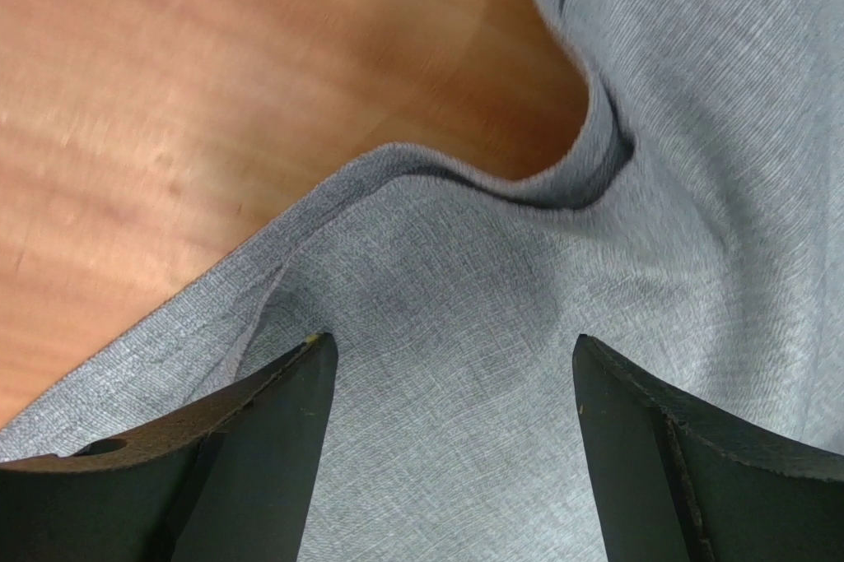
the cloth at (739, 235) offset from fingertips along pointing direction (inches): 1.2
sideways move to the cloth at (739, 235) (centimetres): 8.5 to the right
